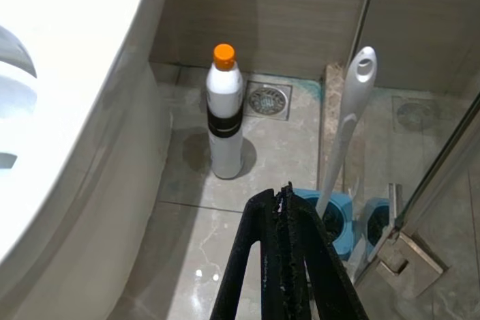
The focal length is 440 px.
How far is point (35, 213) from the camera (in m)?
0.35
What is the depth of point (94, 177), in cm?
44.1
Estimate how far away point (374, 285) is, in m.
0.52
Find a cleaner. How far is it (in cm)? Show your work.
Pixel: (225, 89)
Edge pixels: (207, 111), (242, 111)
Apparent size = 242 - 207 = 35 px
Real size ≈ 5.4 cm
Depth = focal length * real size / apparent size = 440 * 5.4 / 35 = 67.9 cm
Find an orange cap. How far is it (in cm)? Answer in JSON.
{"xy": [225, 54], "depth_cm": 63.0}
